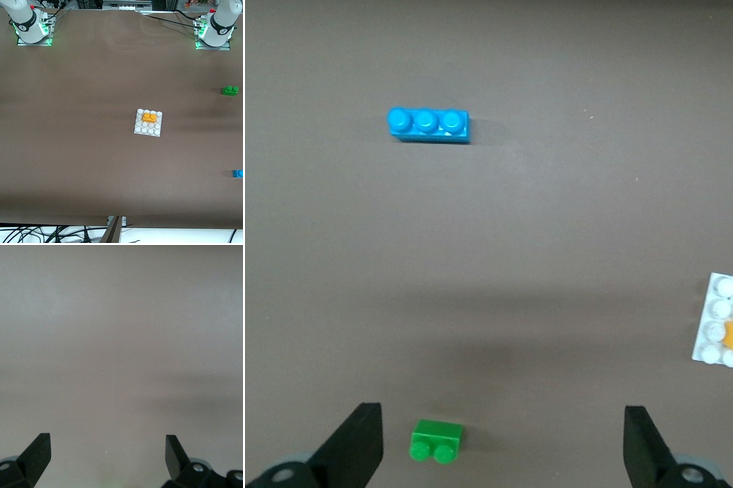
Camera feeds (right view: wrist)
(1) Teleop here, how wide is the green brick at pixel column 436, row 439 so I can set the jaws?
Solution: 6.6cm.
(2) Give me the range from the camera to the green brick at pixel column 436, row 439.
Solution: 54.4cm.
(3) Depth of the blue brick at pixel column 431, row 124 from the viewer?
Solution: 49.1cm.
